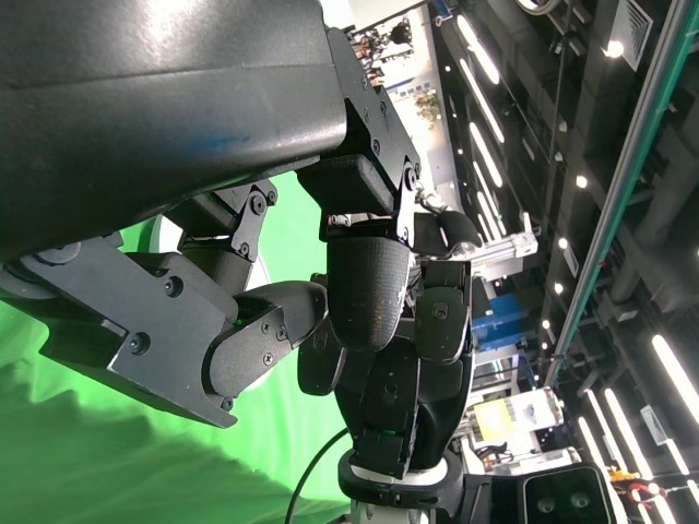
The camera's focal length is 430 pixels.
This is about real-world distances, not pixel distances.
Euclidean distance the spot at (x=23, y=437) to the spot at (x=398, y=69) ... 561 centimetres
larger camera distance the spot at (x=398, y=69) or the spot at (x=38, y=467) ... The spot at (x=398, y=69)
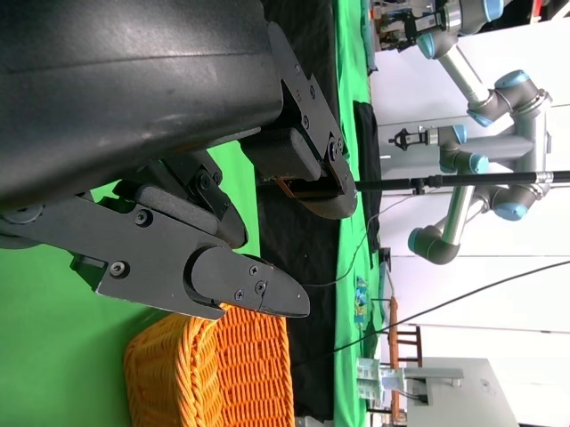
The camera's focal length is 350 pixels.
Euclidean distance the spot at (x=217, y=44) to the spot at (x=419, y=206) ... 185 centimetres
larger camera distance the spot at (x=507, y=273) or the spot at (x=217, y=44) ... The spot at (x=507, y=273)
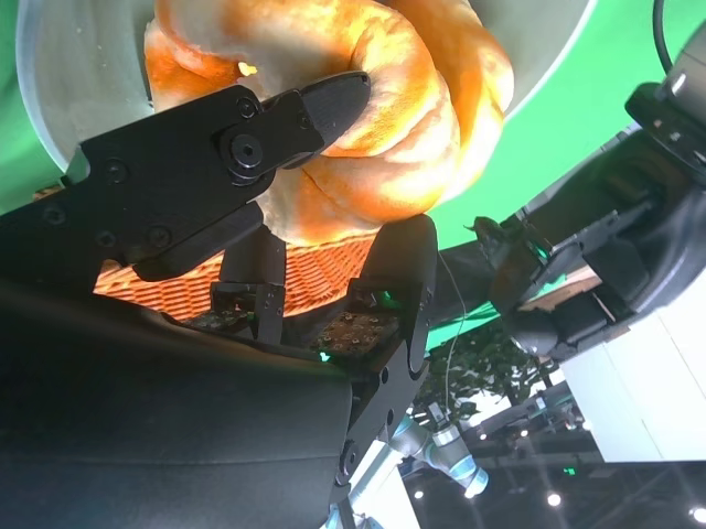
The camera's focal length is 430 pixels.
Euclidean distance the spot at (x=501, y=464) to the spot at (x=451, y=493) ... 65 centimetres
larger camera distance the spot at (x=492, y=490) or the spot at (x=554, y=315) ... The spot at (x=492, y=490)
